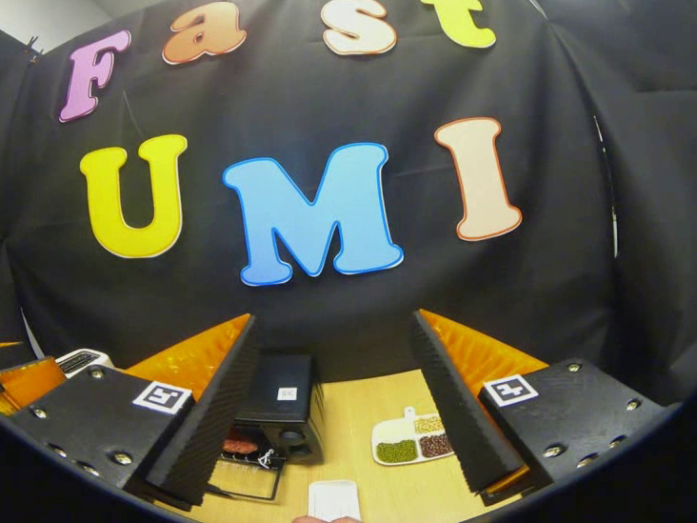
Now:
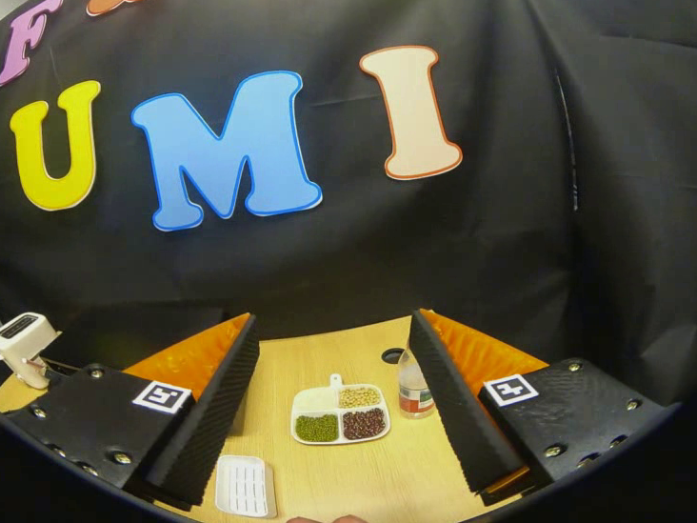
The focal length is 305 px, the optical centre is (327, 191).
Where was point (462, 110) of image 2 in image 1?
[521, 176]
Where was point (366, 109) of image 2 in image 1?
[440, 177]
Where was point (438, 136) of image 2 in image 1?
[502, 201]
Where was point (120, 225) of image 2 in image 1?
[205, 277]
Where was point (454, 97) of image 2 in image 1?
[514, 164]
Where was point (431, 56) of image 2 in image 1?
[495, 127]
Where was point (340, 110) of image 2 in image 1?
[418, 178]
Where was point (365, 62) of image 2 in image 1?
[439, 134]
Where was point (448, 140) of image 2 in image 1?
[510, 204]
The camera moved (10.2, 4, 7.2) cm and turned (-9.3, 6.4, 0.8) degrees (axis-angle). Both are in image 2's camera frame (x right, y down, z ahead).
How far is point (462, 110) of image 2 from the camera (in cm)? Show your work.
Same point in image 1: (521, 176)
Lens distortion: too large to triangulate
Estimated depth ≈ 58.1 cm
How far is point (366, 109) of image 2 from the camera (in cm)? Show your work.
Same point in image 1: (440, 177)
Lens distortion: too large to triangulate
Estimated depth ≈ 56.7 cm
